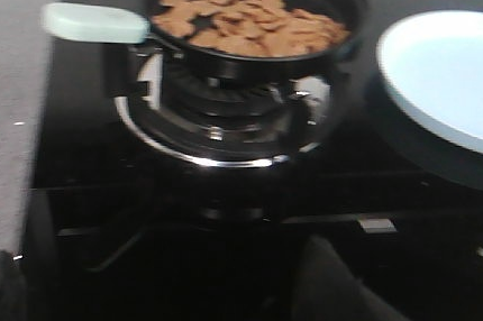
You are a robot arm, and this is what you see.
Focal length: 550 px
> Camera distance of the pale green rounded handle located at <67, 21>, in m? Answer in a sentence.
The range from the camera to the pale green rounded handle located at <67, 21> is 0.297m.
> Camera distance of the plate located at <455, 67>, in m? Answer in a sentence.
The range from the camera to the plate located at <455, 67> is 0.468m.
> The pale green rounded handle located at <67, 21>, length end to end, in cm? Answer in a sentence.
The physical length of the pale green rounded handle located at <67, 21> comes to roughly 6.5cm.
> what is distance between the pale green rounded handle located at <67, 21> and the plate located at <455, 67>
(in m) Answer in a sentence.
The estimated distance from the plate located at <455, 67> to the pale green rounded handle located at <67, 21> is 0.341m.
